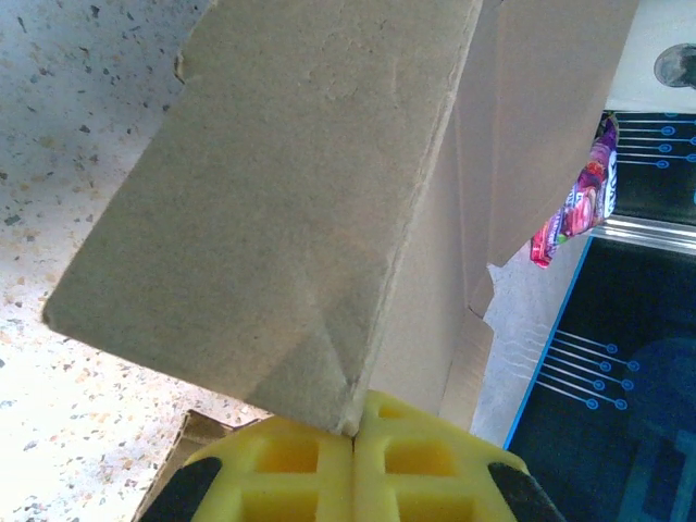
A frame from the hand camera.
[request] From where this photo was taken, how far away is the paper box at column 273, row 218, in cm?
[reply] Maybe 7.9 cm.
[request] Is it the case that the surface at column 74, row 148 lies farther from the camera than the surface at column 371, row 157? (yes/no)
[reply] Yes
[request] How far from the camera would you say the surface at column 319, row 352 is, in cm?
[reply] Close to 7.3 cm.
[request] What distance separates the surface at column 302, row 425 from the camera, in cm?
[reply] I'd estimate 7.3 cm.
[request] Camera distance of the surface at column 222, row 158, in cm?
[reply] Looks like 8.1 cm.
